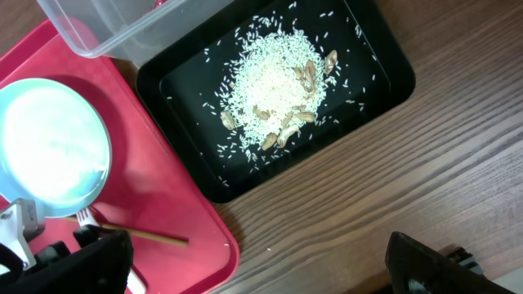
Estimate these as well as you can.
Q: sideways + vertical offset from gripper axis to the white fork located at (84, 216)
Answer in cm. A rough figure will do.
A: left by 24 cm and down by 17 cm
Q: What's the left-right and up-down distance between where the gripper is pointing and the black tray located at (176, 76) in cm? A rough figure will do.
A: left by 11 cm and up by 1 cm
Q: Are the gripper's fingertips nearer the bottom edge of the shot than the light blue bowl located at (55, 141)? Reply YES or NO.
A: YES
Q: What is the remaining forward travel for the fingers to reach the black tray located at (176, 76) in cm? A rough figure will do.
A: 27 cm
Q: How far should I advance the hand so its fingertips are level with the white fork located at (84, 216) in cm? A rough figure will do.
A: 22 cm
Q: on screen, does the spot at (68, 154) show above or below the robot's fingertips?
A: above
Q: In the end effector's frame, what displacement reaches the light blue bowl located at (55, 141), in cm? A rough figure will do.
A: left by 28 cm, down by 7 cm and forward by 25 cm
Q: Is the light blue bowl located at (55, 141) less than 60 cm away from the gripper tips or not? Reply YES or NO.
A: YES
